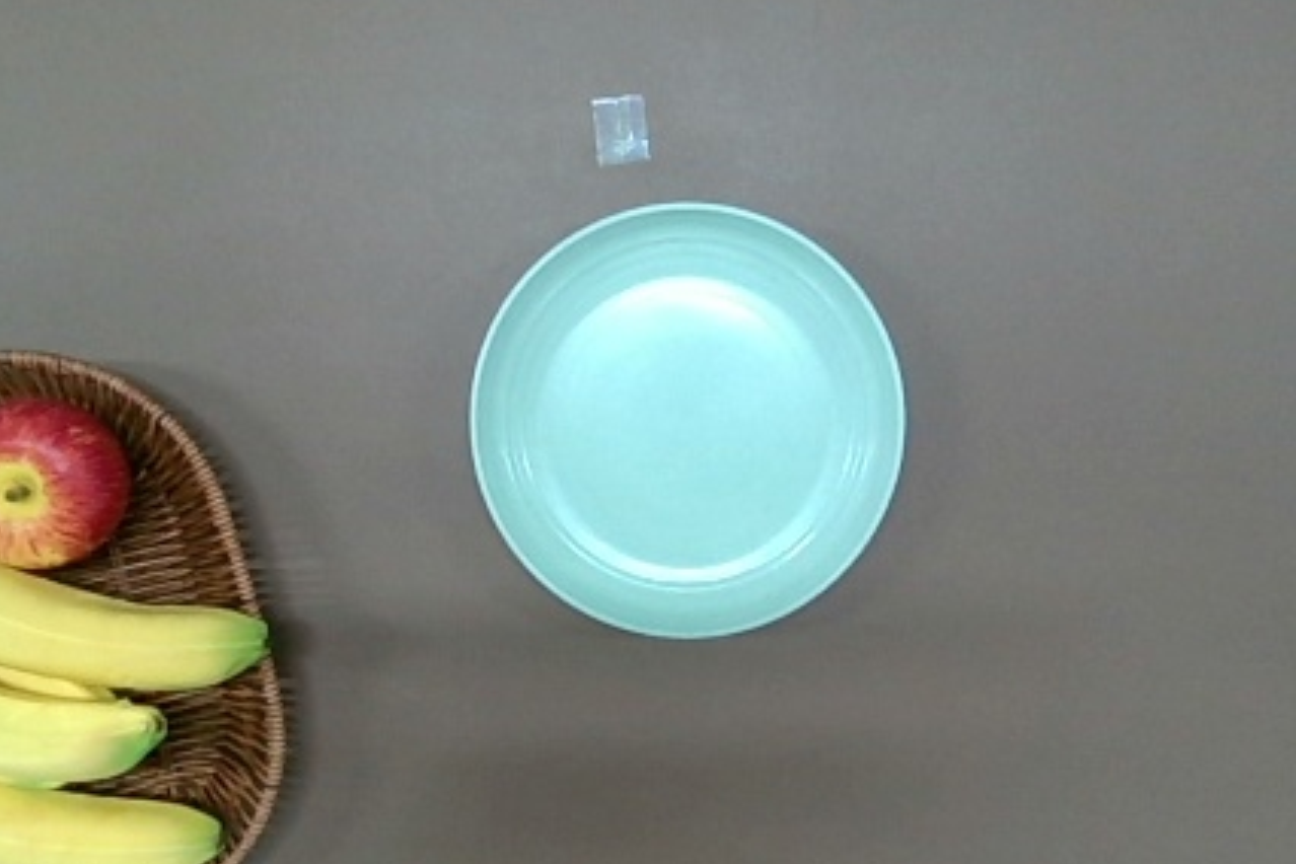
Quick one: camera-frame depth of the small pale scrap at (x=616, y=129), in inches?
about 21.5in
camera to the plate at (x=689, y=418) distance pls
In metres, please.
about 0.555m
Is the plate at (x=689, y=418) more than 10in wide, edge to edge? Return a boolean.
false
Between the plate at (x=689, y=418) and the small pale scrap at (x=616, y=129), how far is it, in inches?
about 5.4in
